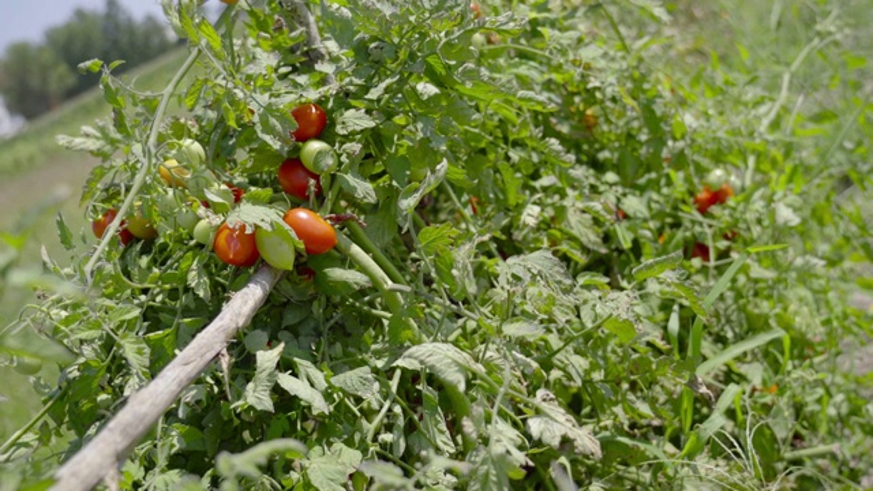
1. the depth at the red tomato located at <311, 229>?
The range from the camera to the red tomato located at <311, 229> is 1.23 metres.
2. Please report the distance between the lens and the cluster of tomatoes located at <244, 237>.
Relative to the camera, the cluster of tomatoes located at <244, 237> sits at a depth of 1.22 metres.
3. Not the pixel distance, the real one: how far is the green leaf located at <257, 457> from the cluster of tomatoes located at <244, 237>?
In the real scene, the green leaf located at <257, 457> and the cluster of tomatoes located at <244, 237> are separated by 0.35 metres, point to point.
4. Depth reading at the green leaf located at <257, 457>?
From where the picture was taken, the green leaf located at <257, 457> is about 0.91 metres away.
5. Depth ordering question: the spot at <456, 96> in front of the serrated leaf located at <441, 362> relative to the camera?
No
